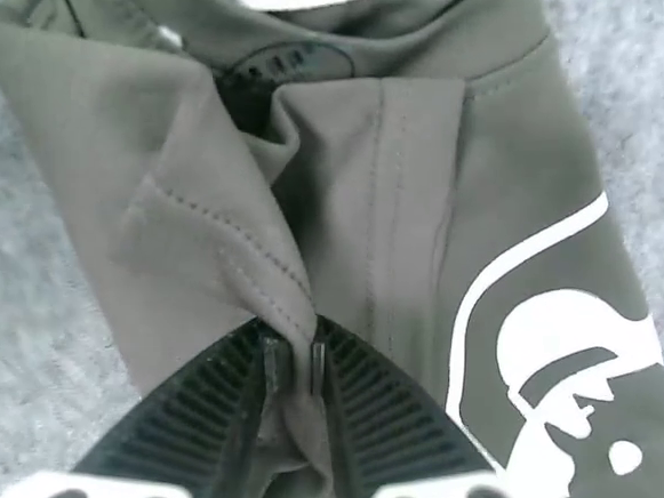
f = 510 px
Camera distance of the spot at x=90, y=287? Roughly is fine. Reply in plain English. The spot at x=90, y=287 sits about 135 mm away.
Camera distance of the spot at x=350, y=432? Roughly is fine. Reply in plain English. The spot at x=350, y=432 sits about 92 mm away.
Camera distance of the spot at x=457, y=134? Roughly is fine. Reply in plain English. The spot at x=457, y=134 sits about 127 mm away.
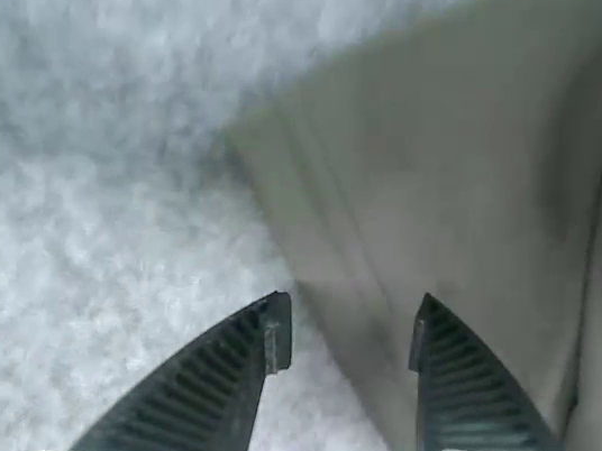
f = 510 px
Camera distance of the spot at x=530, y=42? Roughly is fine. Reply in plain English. The spot at x=530, y=42 sits about 108 mm away.
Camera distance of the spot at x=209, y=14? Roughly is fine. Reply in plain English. The spot at x=209, y=14 sits about 108 mm away.
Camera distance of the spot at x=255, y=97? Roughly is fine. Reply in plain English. The spot at x=255, y=97 sits about 115 mm away.
